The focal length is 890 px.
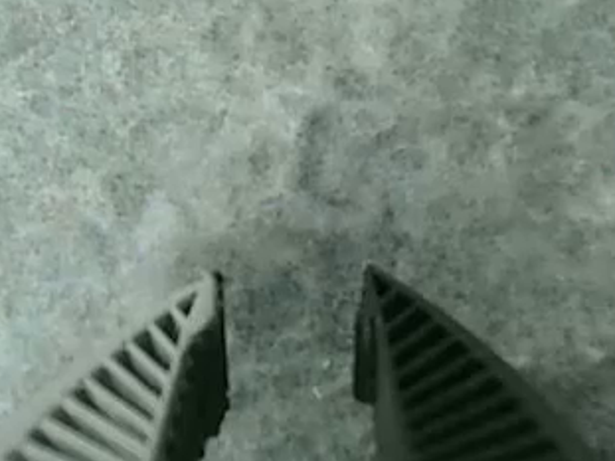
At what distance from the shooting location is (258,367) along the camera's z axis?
16.8 centimetres

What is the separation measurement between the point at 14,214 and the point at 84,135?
0.021 metres

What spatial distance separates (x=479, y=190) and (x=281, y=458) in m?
0.061

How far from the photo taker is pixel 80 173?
0.178m

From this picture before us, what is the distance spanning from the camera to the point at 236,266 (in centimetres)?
17.1

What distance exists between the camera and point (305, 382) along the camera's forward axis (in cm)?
16.6

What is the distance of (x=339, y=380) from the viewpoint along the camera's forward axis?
16.5 centimetres

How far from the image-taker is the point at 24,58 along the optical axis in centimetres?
18.3

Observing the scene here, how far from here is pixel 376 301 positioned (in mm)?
129

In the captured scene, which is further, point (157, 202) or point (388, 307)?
point (157, 202)

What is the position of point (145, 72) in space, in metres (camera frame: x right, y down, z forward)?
(-0.033, -0.032, 0.178)

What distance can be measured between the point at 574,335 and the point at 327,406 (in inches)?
1.81

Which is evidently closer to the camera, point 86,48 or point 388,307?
point 388,307

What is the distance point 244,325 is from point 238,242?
0.016 metres

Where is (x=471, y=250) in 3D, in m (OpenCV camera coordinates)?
(0.029, 0.004, 0.160)

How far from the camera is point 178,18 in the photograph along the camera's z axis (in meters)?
0.181

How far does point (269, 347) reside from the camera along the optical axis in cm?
16.8

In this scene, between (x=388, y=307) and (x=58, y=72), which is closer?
(x=388, y=307)

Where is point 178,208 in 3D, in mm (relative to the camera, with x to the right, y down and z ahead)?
(-25, -4, 174)

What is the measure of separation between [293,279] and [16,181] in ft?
0.198

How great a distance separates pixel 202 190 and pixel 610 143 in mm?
76
